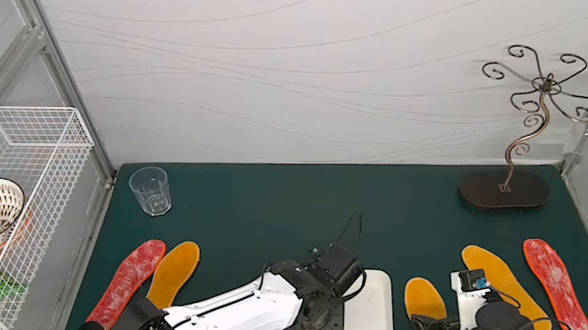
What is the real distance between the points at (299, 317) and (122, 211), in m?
0.698
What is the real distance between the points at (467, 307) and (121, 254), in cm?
74.0
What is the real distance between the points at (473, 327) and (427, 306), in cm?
26.0
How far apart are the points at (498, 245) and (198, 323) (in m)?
0.786
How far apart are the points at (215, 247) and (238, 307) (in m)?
0.547
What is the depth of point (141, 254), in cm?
107.0
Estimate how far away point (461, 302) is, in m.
0.738
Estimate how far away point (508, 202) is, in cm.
116.4
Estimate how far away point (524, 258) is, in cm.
106.9
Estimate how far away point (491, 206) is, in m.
1.149
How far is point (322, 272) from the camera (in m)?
0.709
